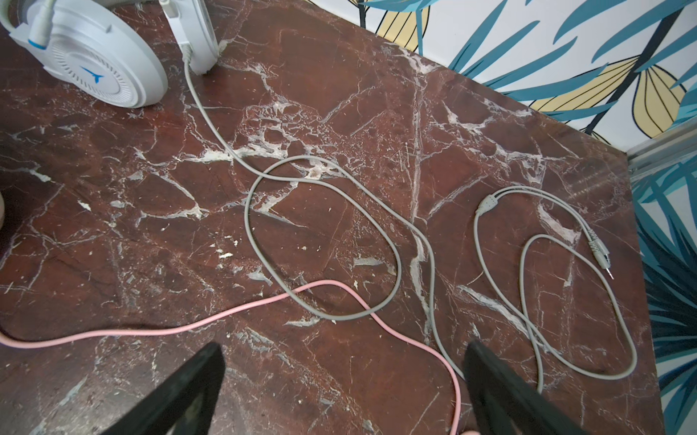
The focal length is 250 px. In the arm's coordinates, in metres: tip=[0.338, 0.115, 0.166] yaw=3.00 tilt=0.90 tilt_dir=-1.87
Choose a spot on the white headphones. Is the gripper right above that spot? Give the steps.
White headphones: pixel (83, 42)
Spot straight below the gripper: (309, 339)
Error right in the picture ~ -0.203 m
Error up in the picture ~ 0.215 m
Picture right, in the arm's axes = (cos(yaw), sin(yaw)) = (cos(3.00), sin(3.00)) = (-0.990, 0.141)
Picture up, in the arm's axes = (-sin(yaw), cos(yaw)) = (-0.141, -0.990)
Move = error right * picture right + error up * picture up = -0.203 * (-0.990, 0.141) + 0.215 * (-0.141, -0.990) = (0.171, -0.241) m
New position = tip + move = (0.338, 0.115) + (0.171, -0.241) = (0.509, -0.126) m
Length of the move = sqrt(0.171**2 + (-0.241)**2) = 0.296 m
Lined up (within 0.02 m)? 0.296 >= 0.02, so no
